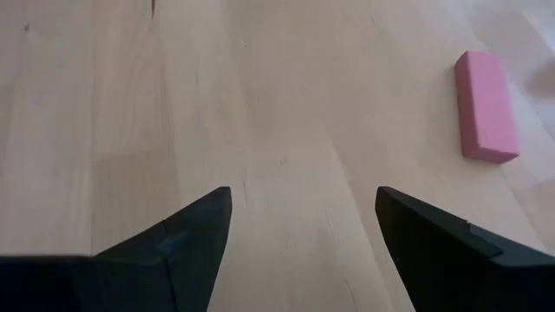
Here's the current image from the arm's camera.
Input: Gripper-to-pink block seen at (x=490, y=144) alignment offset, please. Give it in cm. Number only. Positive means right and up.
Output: [+11.1, +0.6]
